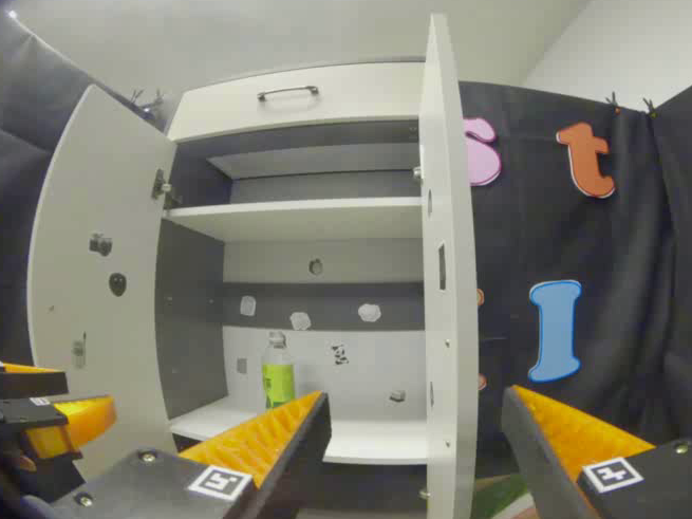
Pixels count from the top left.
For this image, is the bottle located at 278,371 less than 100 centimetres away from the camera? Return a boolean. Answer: true
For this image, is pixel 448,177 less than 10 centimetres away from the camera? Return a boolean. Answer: false
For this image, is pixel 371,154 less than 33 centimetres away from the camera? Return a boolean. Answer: false
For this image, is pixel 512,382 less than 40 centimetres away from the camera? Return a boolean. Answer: false
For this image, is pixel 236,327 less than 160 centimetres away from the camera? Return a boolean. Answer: true
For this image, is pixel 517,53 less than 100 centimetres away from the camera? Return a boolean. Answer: false
